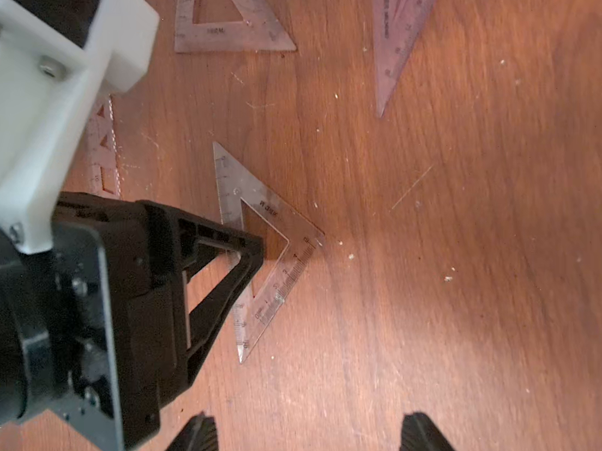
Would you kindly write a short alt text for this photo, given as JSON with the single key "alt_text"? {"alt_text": "A black and white robot arm reaching over a clear triangular set square on a brown wood-grain surface, with other pinkish drawing tools nearby"}
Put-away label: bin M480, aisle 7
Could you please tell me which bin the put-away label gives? The label gives bin M480.
How much do the fingers need to go left or right to get in line with the long narrow purple triangle near (405, 9) in millimeters? 38 to the right
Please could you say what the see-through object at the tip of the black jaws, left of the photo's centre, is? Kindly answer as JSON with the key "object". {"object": "clear triangular set square"}
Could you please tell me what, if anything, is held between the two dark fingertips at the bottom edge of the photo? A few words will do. Nothing at all
Give me the in-plane correction for aiming the gripper at the pinkish set square near (229, 30). Report lengths in millimeters. 49 to the left, 90 up
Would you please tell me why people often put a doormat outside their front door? People use a doormat to wipe dirt and water off their shoes before going inside.
How far does the hand have to reach forward to get level with the pinkish set square near (229, 30) in millimeters? 165
how about the long narrow purple triangle near (405, 9), up or down from the gripper's centerline in the gripper cam? up
